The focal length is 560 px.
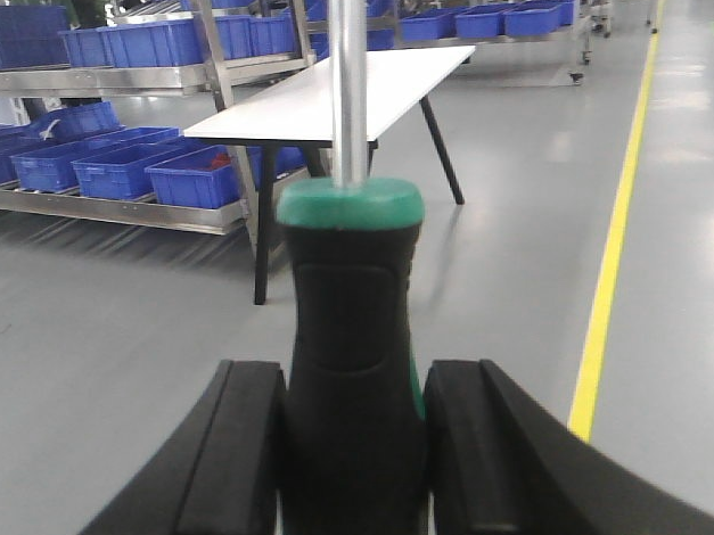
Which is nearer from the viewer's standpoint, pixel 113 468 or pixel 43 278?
pixel 113 468

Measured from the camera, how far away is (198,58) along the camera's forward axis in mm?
1921

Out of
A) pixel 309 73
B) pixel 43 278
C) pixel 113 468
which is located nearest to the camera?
pixel 113 468

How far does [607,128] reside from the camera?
3.239 m

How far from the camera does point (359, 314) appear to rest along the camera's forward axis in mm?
96

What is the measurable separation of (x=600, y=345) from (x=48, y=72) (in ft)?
7.015

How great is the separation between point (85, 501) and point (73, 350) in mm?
736

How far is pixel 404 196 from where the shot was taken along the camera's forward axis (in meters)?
0.097

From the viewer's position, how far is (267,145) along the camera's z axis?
5.548ft

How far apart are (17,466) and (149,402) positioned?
376 millimetres

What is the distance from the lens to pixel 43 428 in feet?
5.642

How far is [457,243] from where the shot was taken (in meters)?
2.333

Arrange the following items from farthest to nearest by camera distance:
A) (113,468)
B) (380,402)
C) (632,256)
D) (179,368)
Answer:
(632,256), (179,368), (113,468), (380,402)

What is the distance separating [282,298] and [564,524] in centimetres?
210.4

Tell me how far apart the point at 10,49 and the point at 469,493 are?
3.358 m

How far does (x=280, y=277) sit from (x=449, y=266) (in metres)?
0.678

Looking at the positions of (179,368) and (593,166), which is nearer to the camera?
(179,368)

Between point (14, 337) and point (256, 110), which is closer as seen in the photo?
point (256, 110)

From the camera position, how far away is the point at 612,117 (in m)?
3.374

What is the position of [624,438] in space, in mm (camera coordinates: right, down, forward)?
(660, 423, 1413)

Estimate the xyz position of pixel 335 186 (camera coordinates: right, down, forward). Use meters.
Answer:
(-0.004, -0.014, 0.097)

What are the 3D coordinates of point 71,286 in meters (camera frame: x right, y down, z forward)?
(-1.239, 0.081, 2.463)

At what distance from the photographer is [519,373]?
164.5cm
